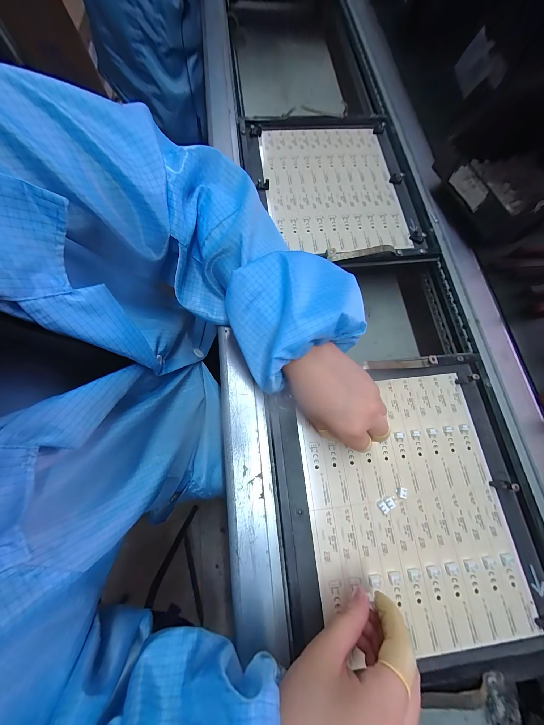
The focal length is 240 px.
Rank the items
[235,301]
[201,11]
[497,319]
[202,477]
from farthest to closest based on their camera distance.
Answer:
1. [201,11]
2. [202,477]
3. [497,319]
4. [235,301]

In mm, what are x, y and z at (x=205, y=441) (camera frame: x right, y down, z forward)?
(-120, 142, 423)

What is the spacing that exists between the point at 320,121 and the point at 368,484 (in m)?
0.614

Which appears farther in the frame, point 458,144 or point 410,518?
point 458,144

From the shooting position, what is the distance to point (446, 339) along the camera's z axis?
0.352 metres

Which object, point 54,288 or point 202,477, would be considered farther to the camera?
point 202,477

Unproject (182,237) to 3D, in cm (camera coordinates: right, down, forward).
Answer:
(-8.2, -11.4, 21.6)

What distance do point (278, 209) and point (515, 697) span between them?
0.724 metres

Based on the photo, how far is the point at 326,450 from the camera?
271mm

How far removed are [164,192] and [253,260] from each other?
0.087 meters

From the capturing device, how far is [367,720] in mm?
137

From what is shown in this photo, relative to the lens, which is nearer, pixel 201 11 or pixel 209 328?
pixel 209 328

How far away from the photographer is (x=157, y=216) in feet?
0.654

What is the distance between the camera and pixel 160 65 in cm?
64.4

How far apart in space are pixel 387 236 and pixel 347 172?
156 mm

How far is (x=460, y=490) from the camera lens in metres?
0.262

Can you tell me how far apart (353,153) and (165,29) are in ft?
1.994

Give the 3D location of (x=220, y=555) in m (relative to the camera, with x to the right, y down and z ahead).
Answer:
(-0.191, 0.721, 0.883)

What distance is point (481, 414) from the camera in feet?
0.952

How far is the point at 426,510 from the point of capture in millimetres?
256

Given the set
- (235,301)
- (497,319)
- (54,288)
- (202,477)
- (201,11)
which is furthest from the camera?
(201,11)

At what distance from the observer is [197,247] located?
25.6 centimetres

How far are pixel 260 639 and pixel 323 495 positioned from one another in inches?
5.01
